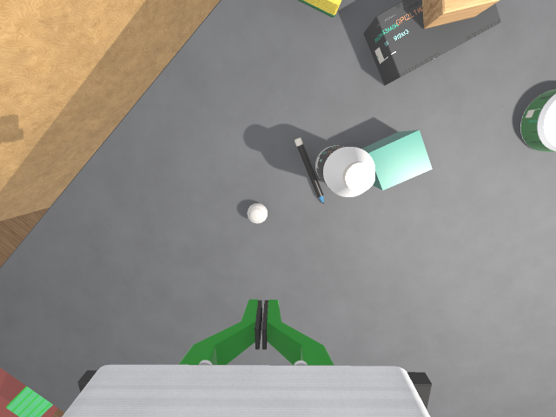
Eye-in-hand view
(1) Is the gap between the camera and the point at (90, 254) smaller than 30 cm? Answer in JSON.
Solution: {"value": false}
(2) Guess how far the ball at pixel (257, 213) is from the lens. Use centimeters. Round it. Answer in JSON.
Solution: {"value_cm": 40}
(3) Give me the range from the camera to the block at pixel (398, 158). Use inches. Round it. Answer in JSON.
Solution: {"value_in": 13}
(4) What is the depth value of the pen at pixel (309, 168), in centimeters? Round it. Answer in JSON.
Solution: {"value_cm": 40}
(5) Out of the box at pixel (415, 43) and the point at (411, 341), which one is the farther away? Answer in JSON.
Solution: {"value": "point at (411, 341)"}
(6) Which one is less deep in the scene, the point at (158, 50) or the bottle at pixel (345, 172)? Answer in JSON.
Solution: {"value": "bottle at pixel (345, 172)"}
